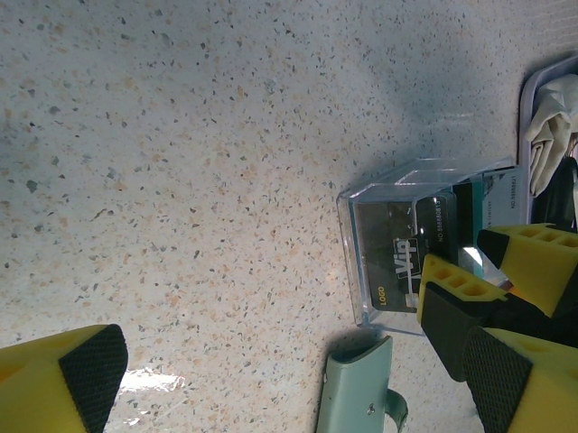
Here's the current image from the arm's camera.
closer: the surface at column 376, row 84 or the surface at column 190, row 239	the surface at column 190, row 239
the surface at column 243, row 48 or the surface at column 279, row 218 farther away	the surface at column 279, row 218
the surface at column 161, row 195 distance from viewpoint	158 mm
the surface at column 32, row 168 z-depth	127 mm
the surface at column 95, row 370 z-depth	80 mm
